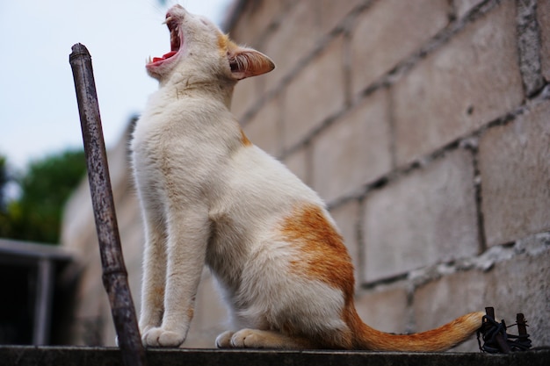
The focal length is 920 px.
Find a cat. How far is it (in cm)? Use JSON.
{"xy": [239, 216], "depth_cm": 99.0}
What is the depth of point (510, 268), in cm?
117.5
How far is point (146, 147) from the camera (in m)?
1.01
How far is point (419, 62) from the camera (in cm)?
144.3
